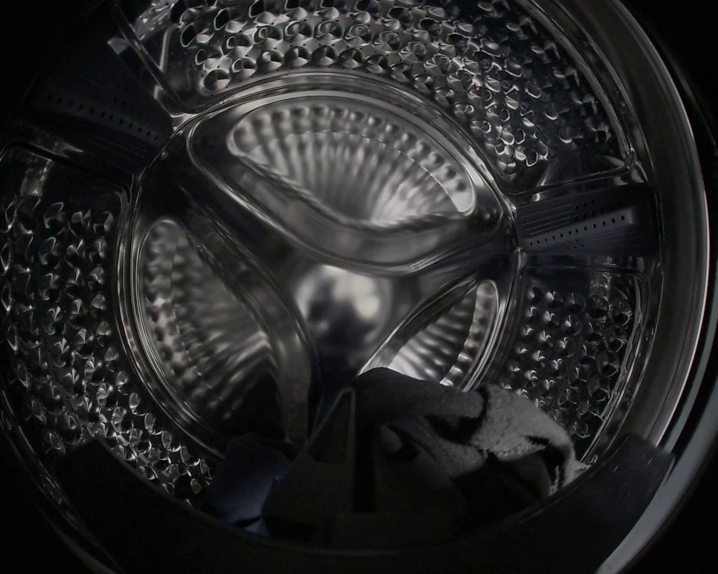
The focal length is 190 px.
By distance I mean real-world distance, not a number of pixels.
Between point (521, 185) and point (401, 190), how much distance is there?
15.6 centimetres

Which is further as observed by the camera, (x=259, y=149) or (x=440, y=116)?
(x=440, y=116)

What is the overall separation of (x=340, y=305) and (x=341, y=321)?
0.014 m

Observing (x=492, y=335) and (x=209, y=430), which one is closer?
(x=209, y=430)

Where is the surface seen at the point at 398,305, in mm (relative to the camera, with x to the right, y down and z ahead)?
(37, 17, 175)

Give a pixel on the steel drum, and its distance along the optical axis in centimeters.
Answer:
[336, 164], 16.6 centimeters

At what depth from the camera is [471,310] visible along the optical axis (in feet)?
0.761

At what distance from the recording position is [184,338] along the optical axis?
15.8 centimetres

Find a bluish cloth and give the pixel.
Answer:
(239, 478)

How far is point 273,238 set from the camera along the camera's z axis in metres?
0.150

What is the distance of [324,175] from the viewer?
16.1 cm

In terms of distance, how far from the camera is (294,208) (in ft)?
0.494

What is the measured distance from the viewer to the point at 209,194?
0.451 feet

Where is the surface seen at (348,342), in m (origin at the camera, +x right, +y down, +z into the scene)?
(-0.009, 0.050, 0.168)

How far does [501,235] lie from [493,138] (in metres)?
0.120

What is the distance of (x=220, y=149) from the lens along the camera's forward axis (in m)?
0.137

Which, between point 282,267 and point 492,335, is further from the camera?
point 492,335

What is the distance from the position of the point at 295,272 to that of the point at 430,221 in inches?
5.52

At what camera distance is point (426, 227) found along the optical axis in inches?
7.15
